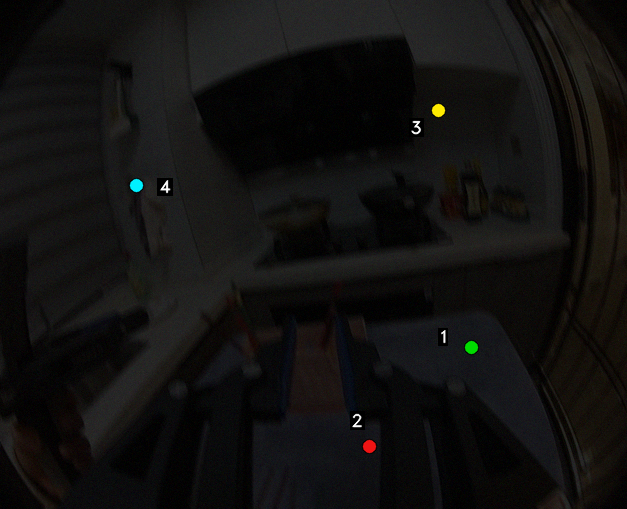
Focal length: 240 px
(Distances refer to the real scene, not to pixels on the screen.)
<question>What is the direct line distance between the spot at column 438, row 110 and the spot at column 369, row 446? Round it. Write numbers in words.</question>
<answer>One hundred forty centimetres.</answer>
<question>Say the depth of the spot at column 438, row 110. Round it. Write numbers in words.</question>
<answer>Ninety-seven centimetres.</answer>
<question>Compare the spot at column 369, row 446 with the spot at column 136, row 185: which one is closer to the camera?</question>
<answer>The spot at column 369, row 446.</answer>
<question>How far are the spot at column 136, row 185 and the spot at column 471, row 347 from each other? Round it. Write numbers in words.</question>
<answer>One hundred twenty-five centimetres.</answer>
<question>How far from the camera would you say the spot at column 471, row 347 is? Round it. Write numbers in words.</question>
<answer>Thirty-nine centimetres.</answer>
